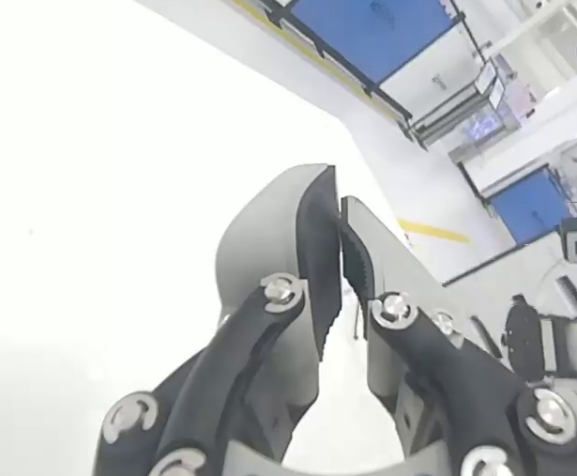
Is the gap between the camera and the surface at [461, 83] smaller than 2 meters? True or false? False.
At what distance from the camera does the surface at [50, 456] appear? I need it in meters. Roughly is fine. 0.22 meters.
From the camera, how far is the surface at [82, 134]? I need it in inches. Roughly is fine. 12 inches.
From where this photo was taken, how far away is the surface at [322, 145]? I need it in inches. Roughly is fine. 25 inches.
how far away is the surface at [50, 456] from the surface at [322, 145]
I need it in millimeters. 501 millimeters.
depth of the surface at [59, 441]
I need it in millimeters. 229 millimeters.
